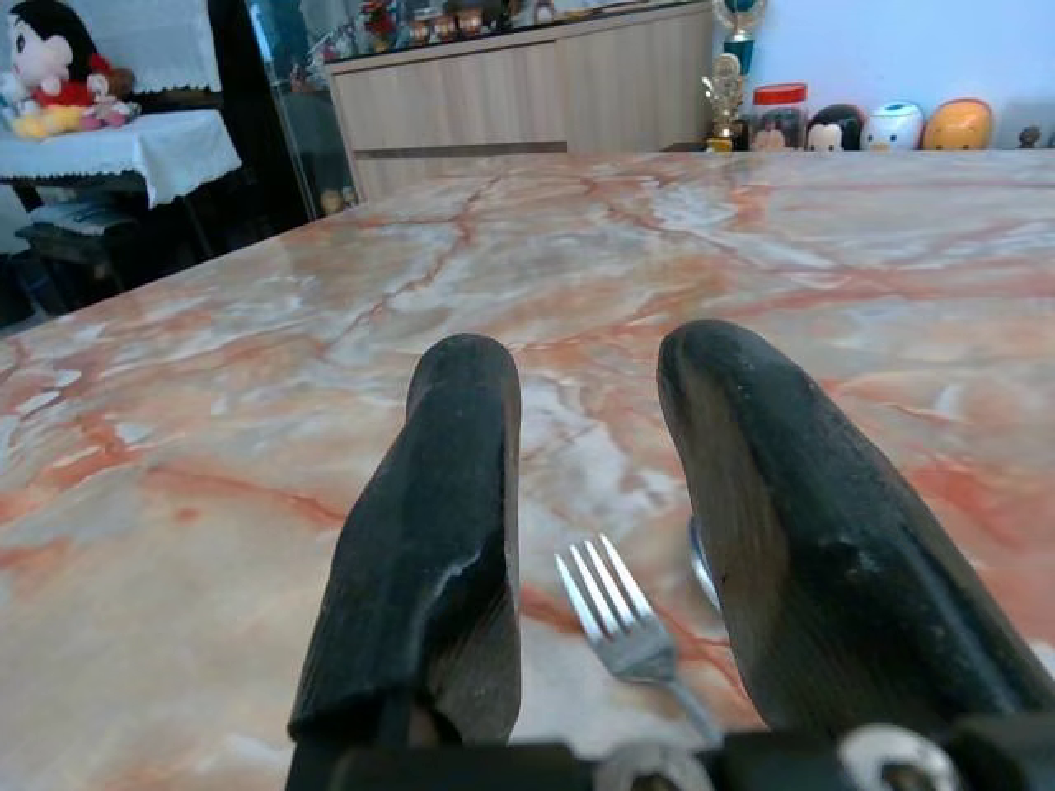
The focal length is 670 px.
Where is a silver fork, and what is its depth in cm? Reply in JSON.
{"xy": [622, 615], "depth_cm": 21.9}
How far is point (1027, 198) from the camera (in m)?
0.533
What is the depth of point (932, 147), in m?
1.169
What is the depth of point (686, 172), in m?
0.763
